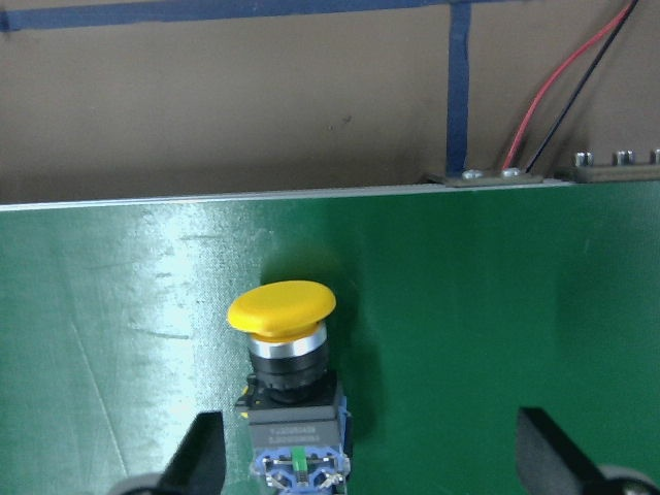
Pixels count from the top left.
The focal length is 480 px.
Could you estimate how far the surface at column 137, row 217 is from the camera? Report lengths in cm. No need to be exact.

19 cm

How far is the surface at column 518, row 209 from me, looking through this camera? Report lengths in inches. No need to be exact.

7 in

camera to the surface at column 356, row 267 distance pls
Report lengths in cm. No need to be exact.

19 cm

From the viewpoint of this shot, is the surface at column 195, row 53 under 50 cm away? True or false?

true

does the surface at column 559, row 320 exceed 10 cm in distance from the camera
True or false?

true

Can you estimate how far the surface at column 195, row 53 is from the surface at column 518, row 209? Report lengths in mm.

177 mm

